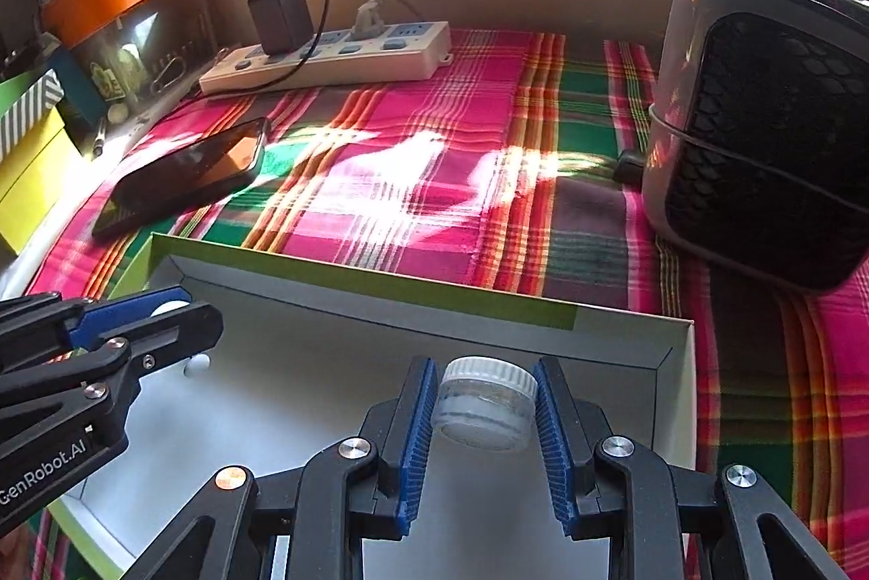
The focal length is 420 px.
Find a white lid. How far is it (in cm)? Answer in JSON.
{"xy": [489, 372], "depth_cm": 10.1}
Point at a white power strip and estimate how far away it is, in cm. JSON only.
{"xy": [328, 58], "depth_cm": 29.3}
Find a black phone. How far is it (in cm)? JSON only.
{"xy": [187, 173], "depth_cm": 23.3}
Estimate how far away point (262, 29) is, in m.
0.294
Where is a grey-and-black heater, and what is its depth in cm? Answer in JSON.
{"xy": [786, 122], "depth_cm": 10.6}
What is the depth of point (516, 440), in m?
0.097
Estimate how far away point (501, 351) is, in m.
0.150
